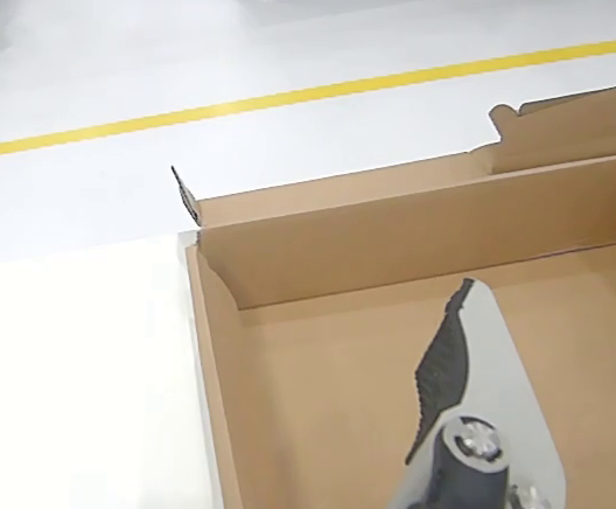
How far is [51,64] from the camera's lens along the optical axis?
2.469 m

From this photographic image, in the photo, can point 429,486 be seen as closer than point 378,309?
Yes

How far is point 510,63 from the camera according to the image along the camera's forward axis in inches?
88.52

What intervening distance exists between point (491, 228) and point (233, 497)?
0.915 ft

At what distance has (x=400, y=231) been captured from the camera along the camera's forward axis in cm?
41.6

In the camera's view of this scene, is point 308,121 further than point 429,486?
Yes

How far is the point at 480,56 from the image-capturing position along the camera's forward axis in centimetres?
230.6

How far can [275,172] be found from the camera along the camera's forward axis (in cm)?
177.9

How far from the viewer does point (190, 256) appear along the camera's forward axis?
360 millimetres

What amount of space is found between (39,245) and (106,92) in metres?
0.954

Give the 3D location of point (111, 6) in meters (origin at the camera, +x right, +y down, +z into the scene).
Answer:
(-1.086, -1.419, 2.991)

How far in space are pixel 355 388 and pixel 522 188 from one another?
183 millimetres

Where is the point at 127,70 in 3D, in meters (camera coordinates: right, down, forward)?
(-0.783, -0.824, 2.377)

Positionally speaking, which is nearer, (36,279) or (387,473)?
(387,473)

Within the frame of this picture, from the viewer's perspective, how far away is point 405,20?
2.586 meters

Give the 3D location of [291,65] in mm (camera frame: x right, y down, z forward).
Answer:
(-66, -767, 2317)

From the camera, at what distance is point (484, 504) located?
81 mm

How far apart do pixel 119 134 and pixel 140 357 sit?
1.748 m

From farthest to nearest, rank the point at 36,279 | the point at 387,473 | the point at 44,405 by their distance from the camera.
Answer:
the point at 36,279
the point at 44,405
the point at 387,473

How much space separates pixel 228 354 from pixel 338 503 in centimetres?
9.6

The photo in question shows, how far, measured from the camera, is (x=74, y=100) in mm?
2195

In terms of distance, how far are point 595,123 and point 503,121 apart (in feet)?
0.519

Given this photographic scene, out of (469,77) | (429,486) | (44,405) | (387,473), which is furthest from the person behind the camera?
(469,77)
